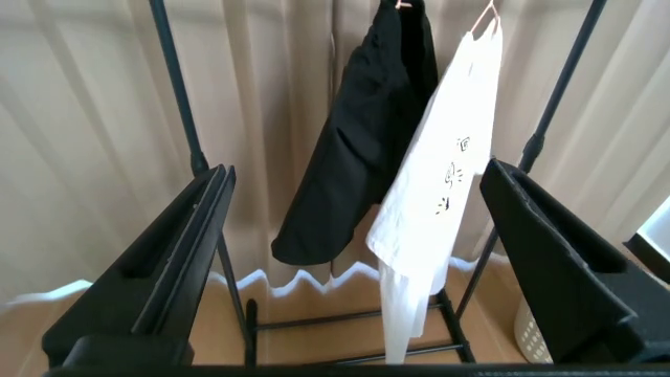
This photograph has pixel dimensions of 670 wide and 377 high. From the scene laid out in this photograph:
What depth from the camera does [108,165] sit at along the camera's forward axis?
2.905 feet

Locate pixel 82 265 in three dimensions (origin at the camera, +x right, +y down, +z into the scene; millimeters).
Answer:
(-897, 279, 1205)

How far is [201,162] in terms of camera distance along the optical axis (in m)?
0.668

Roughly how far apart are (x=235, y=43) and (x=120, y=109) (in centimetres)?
32.3

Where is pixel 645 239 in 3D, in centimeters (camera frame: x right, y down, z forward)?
(136.7, 22.5, 145.8)

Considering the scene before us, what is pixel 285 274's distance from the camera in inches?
54.69

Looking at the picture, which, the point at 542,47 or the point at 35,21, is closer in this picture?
the point at 35,21

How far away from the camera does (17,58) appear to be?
2.242 ft

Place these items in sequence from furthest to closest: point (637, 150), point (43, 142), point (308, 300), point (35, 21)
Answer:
1. point (308, 300)
2. point (637, 150)
3. point (43, 142)
4. point (35, 21)

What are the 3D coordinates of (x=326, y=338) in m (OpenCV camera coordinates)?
(-0.022, 0.568, 1.271)

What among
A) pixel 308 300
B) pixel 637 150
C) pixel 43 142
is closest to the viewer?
pixel 43 142

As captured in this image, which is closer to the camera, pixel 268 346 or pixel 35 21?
pixel 35 21

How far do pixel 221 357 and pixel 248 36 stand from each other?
1063 millimetres

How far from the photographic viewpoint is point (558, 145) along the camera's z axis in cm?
101.9

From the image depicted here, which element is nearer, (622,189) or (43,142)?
(43,142)

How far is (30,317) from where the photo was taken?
126.1 centimetres

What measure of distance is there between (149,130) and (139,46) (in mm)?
206

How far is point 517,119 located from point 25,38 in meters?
1.172

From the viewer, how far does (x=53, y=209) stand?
3.218 feet

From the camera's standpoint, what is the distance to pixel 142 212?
3.345ft

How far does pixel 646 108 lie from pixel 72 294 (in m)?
2.054

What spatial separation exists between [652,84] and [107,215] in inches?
62.87

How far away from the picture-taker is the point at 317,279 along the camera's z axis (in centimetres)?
143.7
